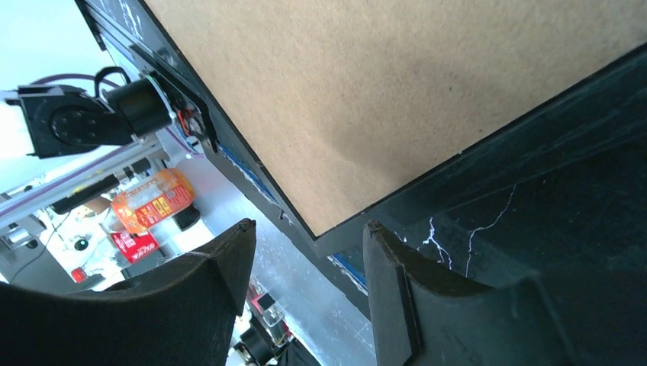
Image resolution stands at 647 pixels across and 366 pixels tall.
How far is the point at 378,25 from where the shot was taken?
0.379 ft

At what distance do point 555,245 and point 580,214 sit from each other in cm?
1.8

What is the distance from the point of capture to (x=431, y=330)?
0.057 meters

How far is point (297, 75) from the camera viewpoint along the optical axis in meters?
0.169

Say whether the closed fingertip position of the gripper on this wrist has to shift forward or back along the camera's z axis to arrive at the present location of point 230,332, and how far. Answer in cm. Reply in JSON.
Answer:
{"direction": "back", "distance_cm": 4.1}

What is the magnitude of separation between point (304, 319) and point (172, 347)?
0.506 meters

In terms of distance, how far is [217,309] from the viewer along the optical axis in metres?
0.093

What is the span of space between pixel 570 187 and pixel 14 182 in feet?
2.772

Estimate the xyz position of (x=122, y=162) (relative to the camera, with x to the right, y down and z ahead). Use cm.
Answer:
(-44.1, -5.2, 71.8)

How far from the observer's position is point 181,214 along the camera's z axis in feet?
2.586

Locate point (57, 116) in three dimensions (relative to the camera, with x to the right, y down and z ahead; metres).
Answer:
(-0.262, -0.069, 0.321)

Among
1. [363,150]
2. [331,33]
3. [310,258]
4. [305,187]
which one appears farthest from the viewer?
[310,258]

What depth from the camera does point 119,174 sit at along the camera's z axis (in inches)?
29.10

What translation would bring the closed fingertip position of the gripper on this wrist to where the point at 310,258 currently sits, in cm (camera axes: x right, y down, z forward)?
(-0.6, 5.4, 18.2)

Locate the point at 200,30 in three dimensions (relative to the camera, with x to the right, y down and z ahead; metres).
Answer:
(-0.087, -0.109, 0.230)

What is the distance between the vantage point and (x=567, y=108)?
82 millimetres

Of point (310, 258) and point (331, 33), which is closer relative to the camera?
point (331, 33)

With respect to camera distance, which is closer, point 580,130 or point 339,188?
point 580,130

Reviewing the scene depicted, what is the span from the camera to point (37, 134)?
0.319m

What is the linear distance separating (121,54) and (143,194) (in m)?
0.278

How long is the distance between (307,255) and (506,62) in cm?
27.2

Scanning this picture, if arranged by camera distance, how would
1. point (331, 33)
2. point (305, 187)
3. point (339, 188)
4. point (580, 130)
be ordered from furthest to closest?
point (305, 187) → point (339, 188) → point (331, 33) → point (580, 130)

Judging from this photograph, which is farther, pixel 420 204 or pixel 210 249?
pixel 420 204

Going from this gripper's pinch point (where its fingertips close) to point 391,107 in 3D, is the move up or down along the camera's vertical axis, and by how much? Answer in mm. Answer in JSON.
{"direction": "up", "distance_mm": 49}

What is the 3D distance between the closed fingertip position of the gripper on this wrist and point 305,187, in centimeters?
9.0

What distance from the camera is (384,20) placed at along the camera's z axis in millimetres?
112

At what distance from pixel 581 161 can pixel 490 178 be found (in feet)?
0.080
